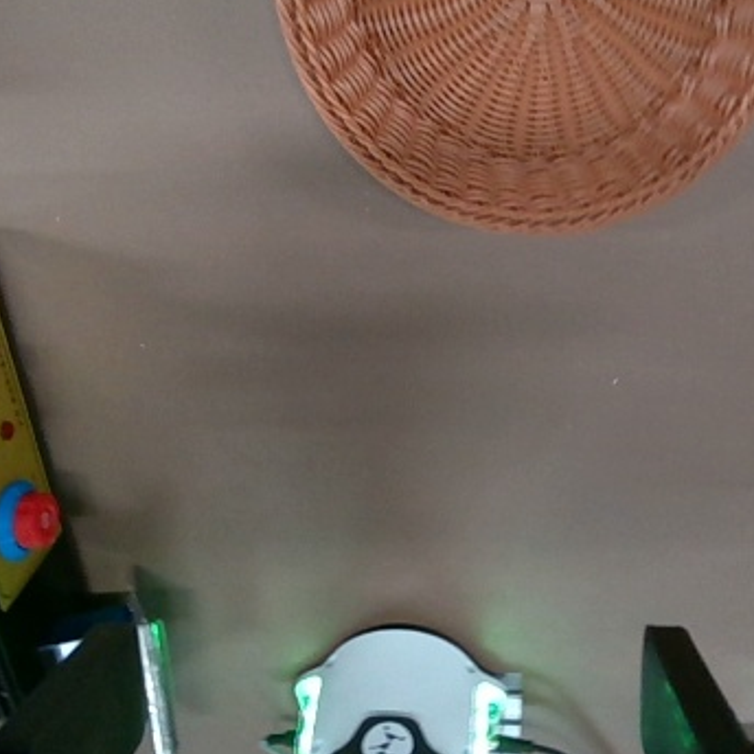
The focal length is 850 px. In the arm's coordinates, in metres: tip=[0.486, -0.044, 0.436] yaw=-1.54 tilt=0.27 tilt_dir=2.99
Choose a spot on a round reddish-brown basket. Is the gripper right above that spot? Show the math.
Round reddish-brown basket: at (540, 20)
Where the gripper would land: (468, 177)
Offset right in the image ≈ 0.044 m
Offset up in the image ≈ 0.089 m
Image right, in the arm's axes = (cos(yaw), sin(yaw)) = (cos(-1.54), sin(-1.54)) = (0.031, -1.000)
Image up, in the arm's axes = (-sin(yaw), cos(yaw)) = (1.000, 0.031)
Move = offset right × image right + offset up × image up = 0.044 × (0.031, -1.000) + 0.089 × (1.000, 0.031) = (0.090, -0.041) m
New position = tip + move = (0.486, -0.044) + (0.090, -0.041) = (0.576, -0.085) m
Distance to move = √(0.090² + (-0.041)²) = 0.099 m
Lined up (within 0.02 m)? 0.099 ≥ 0.02, so no
